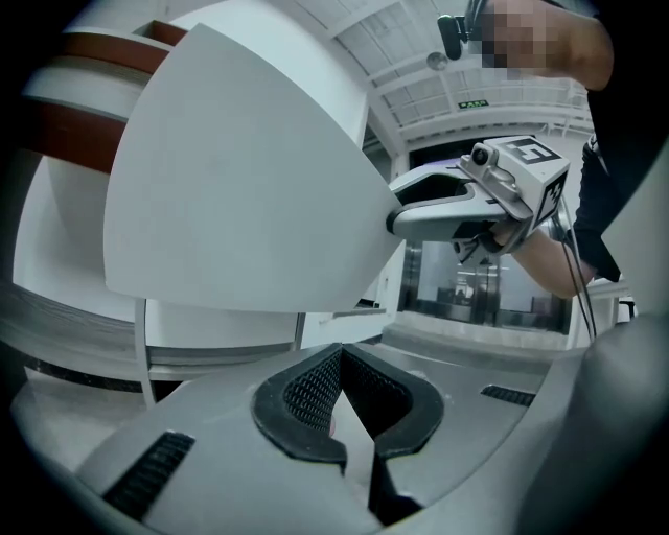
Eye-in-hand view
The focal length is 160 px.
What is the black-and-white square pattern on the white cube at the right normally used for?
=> It is a marker that lets cameras track the position and orientation of the device it is attached to.
Tell me the distance from the viewpoint to the white panel at 240,178. (Unit: mm) Reply in plain English.
=> Roughly 60 millimeters from the viewpoint.
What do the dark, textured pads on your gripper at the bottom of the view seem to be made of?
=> Black rubber or soft plastic
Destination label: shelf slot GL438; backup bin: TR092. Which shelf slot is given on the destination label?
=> Shelf slot GL438
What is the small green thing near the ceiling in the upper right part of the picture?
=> It looks like a lit green exit sign.
